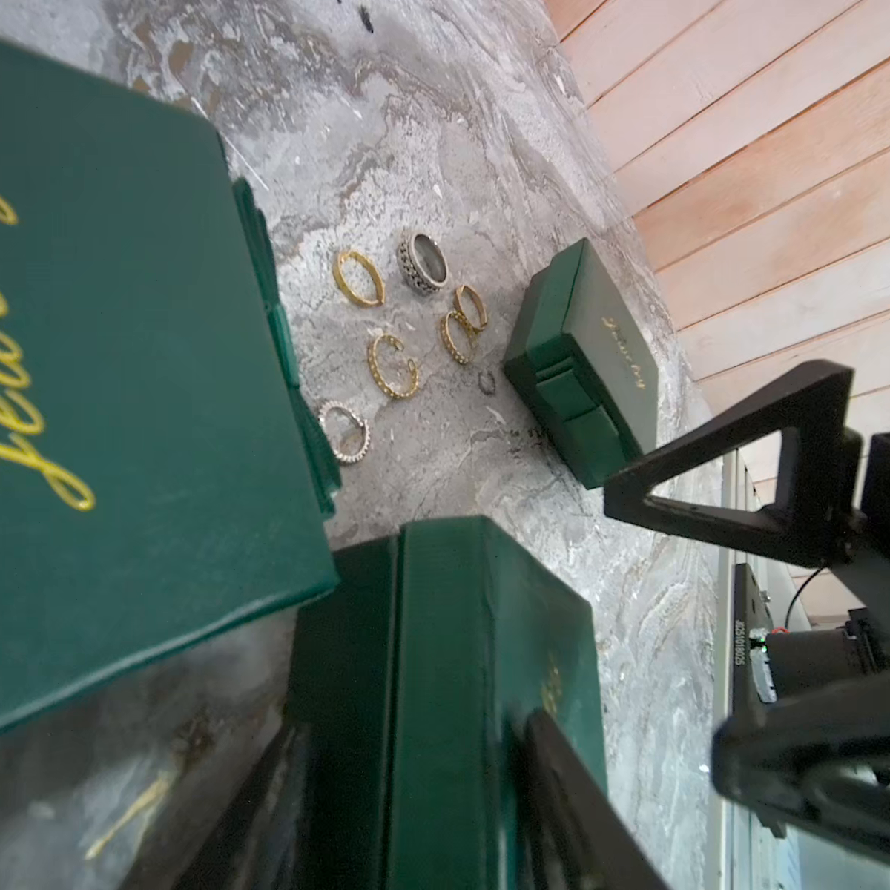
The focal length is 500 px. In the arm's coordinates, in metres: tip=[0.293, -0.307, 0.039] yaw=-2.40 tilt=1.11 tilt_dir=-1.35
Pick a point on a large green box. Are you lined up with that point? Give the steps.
Large green box: pixel (26, 468)
Spot straight below the gripper: (416, 737)
Gap right in the picture ≈ -0.070 m
Gap up in the picture ≈ 0.029 m
Picture right, in the arm's axes = (cos(yaw), sin(yaw)) = (cos(-2.40), sin(-2.40)) = (-0.737, -0.675)
Picture up, in the arm's axes = (-sin(yaw), cos(yaw)) = (0.675, -0.737)
Move = gap right · picture right + gap up · picture up = -0.070 · (-0.737, -0.675) + 0.029 · (0.675, -0.737) = (0.071, 0.026) m
New position = tip + move = (0.293, -0.307) + (0.071, 0.026) = (0.364, -0.281) m
Distance to move = √(0.071² + 0.026²) = 0.076 m
Lined up (within 0.02 m)? 0.076 ≥ 0.02, so no
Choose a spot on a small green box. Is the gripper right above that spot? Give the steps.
Small green box: pixel (580, 366)
Spot straight below the gripper: (416, 737)
Gap right in the picture ≈ 0.090 m
Gap up in the picture ≈ 0.119 m
Picture right, in the arm's axes = (cos(yaw), sin(yaw)) = (cos(-2.40), sin(-2.40)) = (-0.737, -0.675)
Picture up, in the arm's axes = (-sin(yaw), cos(yaw)) = (0.675, -0.737)
Move = gap right · picture right + gap up · picture up = 0.090 · (-0.737, -0.675) + 0.119 · (0.675, -0.737) = (0.014, -0.148) m
New position = tip + move = (0.293, -0.307) + (0.014, -0.148) = (0.307, -0.455) m
Distance to move = √(0.014² + (-0.148)²) = 0.149 m
Lined up (within 0.02 m)? 0.149 ≥ 0.02, so no
